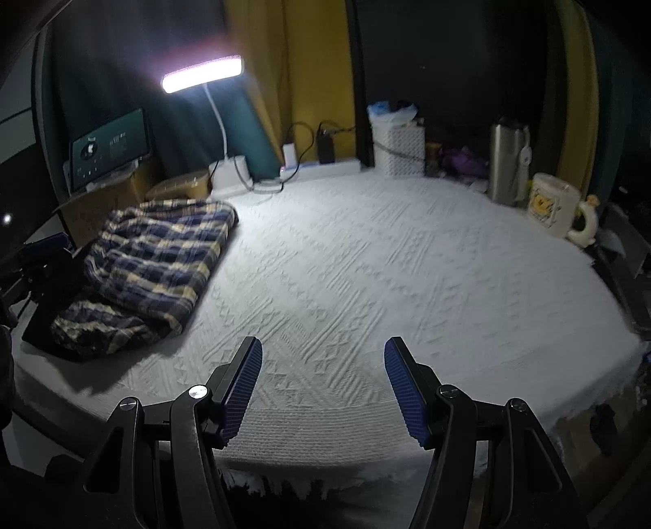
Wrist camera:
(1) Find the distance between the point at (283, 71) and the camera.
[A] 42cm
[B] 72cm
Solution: [A] 42cm
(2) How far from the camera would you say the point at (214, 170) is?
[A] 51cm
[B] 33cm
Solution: [A] 51cm
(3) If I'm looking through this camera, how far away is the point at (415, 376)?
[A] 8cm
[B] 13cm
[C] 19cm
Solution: [A] 8cm
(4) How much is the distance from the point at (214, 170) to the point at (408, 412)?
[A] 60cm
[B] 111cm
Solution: [A] 60cm
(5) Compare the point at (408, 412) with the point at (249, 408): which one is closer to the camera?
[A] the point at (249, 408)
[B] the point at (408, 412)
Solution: [B] the point at (408, 412)
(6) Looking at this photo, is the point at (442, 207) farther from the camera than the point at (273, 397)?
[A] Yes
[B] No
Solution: [A] Yes
